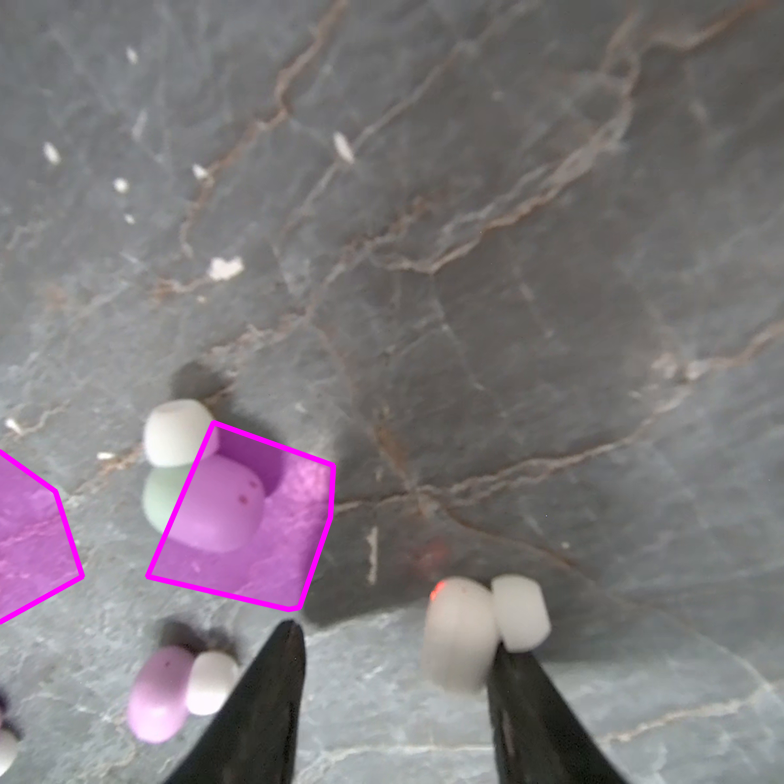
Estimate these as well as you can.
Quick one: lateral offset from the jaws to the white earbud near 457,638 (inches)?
right: 0.5 in

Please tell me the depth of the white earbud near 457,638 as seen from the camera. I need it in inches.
about 3.4 in

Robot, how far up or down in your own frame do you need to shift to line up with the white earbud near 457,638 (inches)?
up: 0.4 in

